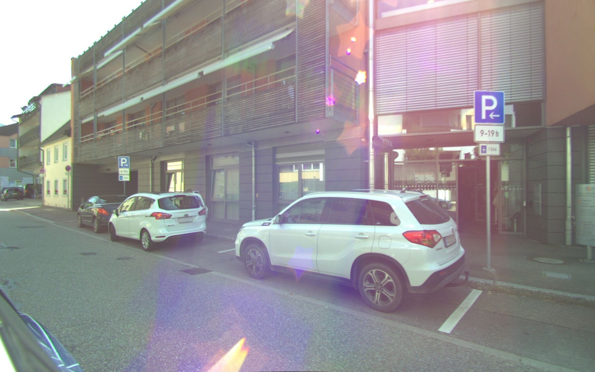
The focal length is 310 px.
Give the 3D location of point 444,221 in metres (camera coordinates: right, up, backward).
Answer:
(2.07, -0.49, -4.23)

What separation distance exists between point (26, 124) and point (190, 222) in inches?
1766

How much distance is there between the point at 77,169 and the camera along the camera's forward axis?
21.7 meters

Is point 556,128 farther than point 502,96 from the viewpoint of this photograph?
Yes

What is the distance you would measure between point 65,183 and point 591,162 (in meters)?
29.0

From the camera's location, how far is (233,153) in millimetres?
12946

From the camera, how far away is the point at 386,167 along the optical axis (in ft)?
32.4

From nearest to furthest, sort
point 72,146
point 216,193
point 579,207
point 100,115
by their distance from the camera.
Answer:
point 579,207, point 216,193, point 100,115, point 72,146

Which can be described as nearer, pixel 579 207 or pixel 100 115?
pixel 579 207

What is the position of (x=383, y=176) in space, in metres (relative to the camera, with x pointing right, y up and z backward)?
(2.92, 0.25, -10.01)

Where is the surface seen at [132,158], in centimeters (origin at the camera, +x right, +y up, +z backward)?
(-869, 141, -1676)

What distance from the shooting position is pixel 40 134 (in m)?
32.1

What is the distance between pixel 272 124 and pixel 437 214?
20.5ft

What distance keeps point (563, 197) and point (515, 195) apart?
3.72m

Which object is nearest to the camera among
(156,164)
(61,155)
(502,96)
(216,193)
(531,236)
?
(502,96)

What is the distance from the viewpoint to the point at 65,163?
22.9m

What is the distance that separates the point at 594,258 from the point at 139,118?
22.5 metres

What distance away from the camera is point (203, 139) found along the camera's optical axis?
11648 mm

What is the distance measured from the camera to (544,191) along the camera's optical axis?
26.6 feet

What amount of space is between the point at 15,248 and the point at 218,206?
23.9 ft

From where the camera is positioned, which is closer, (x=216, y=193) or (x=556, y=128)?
(x=556, y=128)

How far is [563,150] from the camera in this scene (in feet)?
25.5

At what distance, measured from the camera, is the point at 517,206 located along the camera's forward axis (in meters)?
10.9
